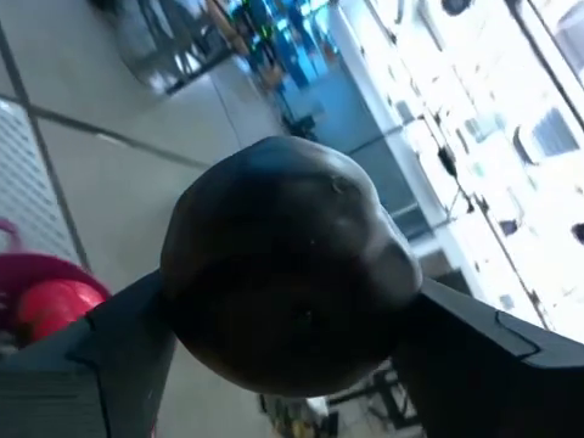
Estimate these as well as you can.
- To centre the red ball seen at [59, 299] in view, should the wrist camera pan right or left?
1. left
2. right
- 1
- Would the horizontal pixel coordinate of the centre be smaller than that of the red ball seen at [59, 299]?
1. yes
2. no
- 2
- Suppose a radar at the camera lens pinged once. Would the echo off the red ball seen at [59, 299] arrive after the echo off the black ball seen at [291, 268]?
1. yes
2. no
- 1
